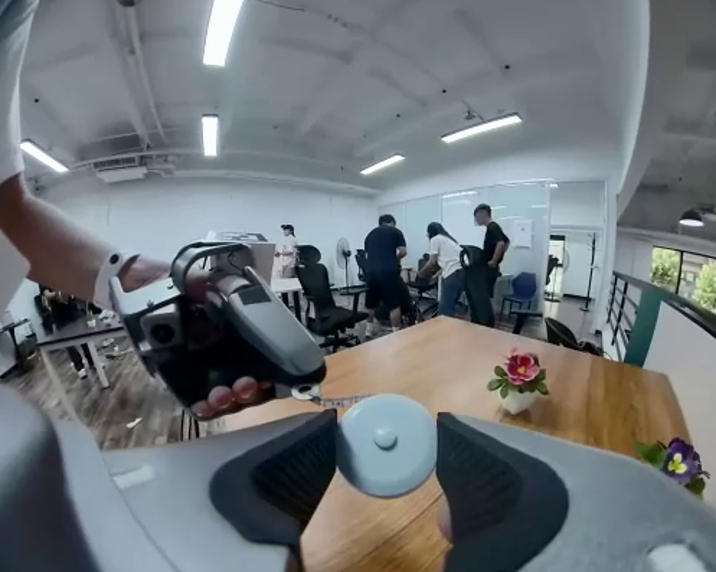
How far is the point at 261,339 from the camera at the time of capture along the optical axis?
122 mm

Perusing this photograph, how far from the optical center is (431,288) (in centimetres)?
417.7

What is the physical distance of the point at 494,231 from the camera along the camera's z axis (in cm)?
228.0

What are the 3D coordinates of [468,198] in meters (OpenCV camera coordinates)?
(2.090, -1.744, 3.769)

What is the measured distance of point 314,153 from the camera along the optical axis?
15.302 feet

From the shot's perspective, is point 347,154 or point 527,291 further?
point 347,154

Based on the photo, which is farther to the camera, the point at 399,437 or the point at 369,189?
the point at 369,189

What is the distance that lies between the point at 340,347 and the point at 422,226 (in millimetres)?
3553

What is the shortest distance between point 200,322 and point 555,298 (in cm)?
612.2

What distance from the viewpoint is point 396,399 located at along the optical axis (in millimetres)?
96

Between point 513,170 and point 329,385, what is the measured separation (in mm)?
4266

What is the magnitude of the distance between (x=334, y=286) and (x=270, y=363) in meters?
5.520

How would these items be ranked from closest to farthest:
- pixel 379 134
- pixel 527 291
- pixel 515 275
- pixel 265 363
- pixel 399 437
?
pixel 399 437
pixel 265 363
pixel 527 291
pixel 515 275
pixel 379 134

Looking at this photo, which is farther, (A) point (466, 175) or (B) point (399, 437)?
(A) point (466, 175)

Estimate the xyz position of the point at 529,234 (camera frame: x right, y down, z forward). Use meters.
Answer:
(2.759, -0.916, 2.907)

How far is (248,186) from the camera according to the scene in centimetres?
447.6

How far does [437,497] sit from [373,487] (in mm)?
286

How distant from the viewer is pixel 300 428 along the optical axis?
71 millimetres

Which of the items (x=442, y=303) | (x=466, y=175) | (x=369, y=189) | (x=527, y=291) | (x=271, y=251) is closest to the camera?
(x=271, y=251)

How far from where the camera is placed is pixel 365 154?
16.242 ft

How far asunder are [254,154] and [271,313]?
5.219m

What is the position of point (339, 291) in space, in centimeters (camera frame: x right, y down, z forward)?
(-48.0, 14.2, 558.4)

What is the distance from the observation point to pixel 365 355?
27.75 inches
